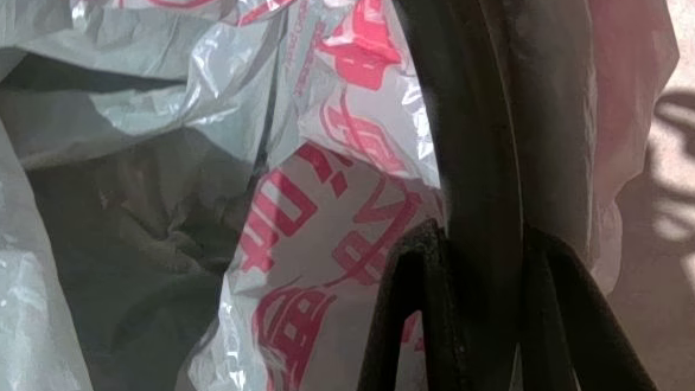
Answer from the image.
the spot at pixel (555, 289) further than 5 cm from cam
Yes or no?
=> yes
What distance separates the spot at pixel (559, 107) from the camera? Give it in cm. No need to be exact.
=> 12 cm
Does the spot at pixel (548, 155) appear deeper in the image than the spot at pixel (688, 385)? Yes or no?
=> no
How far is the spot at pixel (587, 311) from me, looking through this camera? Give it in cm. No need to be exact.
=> 10 cm
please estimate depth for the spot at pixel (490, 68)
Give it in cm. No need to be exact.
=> 10 cm
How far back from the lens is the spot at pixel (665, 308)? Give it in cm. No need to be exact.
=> 39 cm
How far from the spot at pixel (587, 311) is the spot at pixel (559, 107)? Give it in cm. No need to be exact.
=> 3 cm
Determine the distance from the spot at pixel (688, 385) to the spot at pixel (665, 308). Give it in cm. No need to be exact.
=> 5 cm
